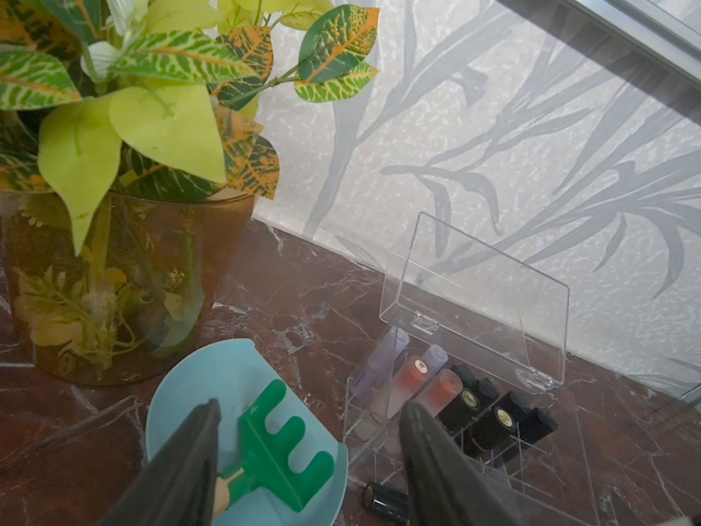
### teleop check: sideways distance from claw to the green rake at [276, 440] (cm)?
left: 2.3

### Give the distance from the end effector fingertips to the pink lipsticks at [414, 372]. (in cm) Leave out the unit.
18.6

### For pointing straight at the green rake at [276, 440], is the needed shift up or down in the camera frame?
down

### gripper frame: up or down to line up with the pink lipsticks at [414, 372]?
down

